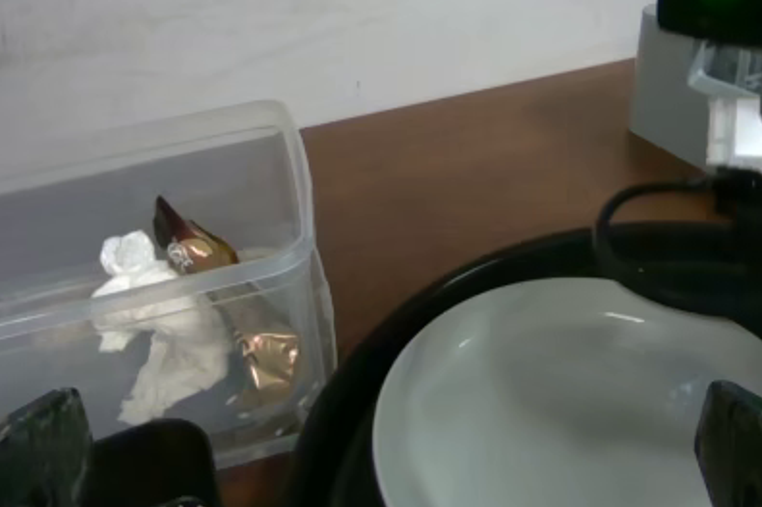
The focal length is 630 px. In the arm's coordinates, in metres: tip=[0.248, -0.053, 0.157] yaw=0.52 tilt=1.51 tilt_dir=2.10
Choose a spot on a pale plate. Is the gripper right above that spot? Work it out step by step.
Pale plate: at (544, 390)
Going straight down, the gripper lands: below the picture
Gap right in the picture ≈ 0.053 m
Gap up in the picture ≈ 0.152 m
Picture right, in the arm's axes = (cos(yaw), sin(yaw)) = (cos(0.52), sin(0.52)) = (0.868, 0.497)
Picture up, in the arm's axes = (-sin(yaw), cos(yaw)) = (-0.497, 0.868)
Move = gap right × picture right + gap up × picture up = 0.053 × (0.868, 0.497) + 0.152 × (-0.497, 0.868) = (-0.030, 0.158) m
New position = tip + move = (0.248, -0.053) + (-0.030, 0.158) = (0.218, 0.105) m
Distance to move = √((-0.030)² + 0.158²) = 0.161 m
Lined up (within 0.02 m)? 0.161 ≥ 0.02, so no
